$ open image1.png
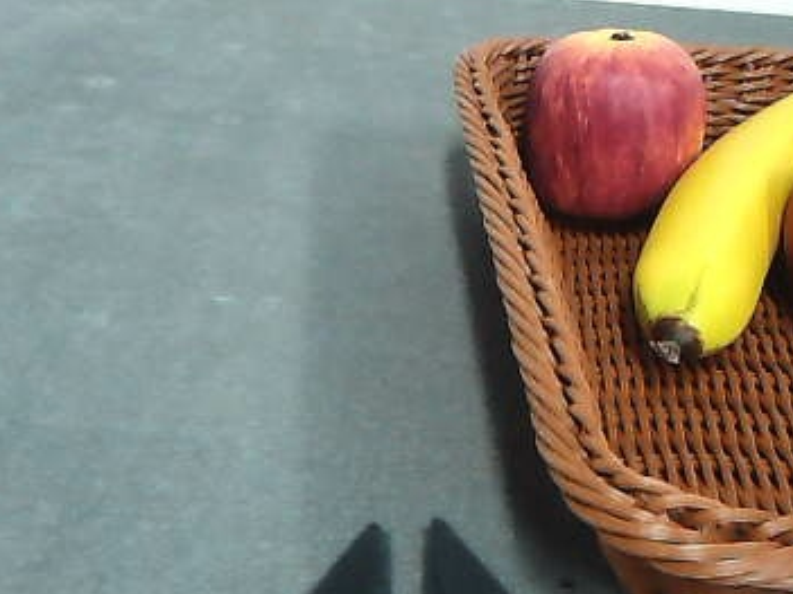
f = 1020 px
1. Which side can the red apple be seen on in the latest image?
right
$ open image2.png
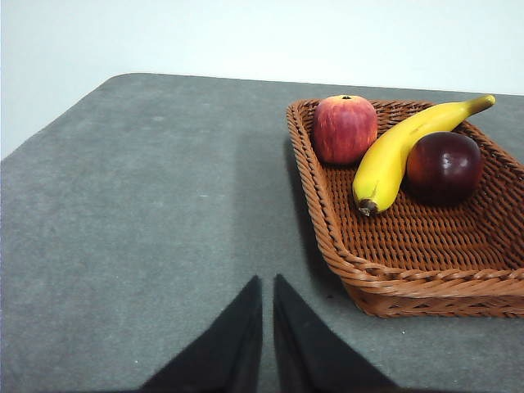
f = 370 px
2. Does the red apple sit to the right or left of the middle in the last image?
right
